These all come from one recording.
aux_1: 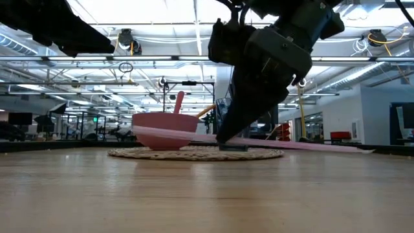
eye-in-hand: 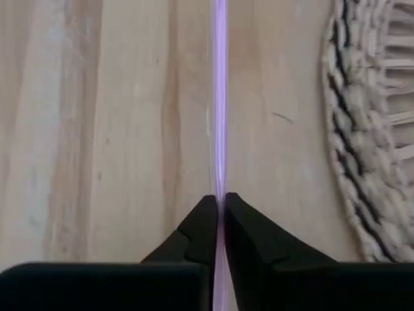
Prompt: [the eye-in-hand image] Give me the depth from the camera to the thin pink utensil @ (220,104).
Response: approx. 15.3 cm

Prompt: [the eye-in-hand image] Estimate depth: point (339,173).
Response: approx. 13.9 cm

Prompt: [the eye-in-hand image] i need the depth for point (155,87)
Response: approx. 15.6 cm

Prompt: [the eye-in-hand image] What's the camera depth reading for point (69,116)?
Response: approx. 15.2 cm

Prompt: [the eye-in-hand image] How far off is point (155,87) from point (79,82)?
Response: approx. 4.5 cm

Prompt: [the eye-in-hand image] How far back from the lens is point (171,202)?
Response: approx. 13.9 cm

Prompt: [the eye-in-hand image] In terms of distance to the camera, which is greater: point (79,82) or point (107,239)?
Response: point (79,82)

